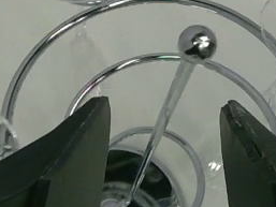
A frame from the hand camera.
Query: Quick one: depth of pixel x=55, y=12, in m?
Result: 0.517 metres
Query: Depth of pixel x=89, y=161 from the viewer, in m?
Result: 0.119 metres
Query: Determine whether pixel x=273, y=136 is located at a distance greater than 0.2 metres from the camera. True or false?
Result: false
Query: does pixel x=36, y=85 exceed 0.72 metres in distance from the camera
True or false?
Result: false
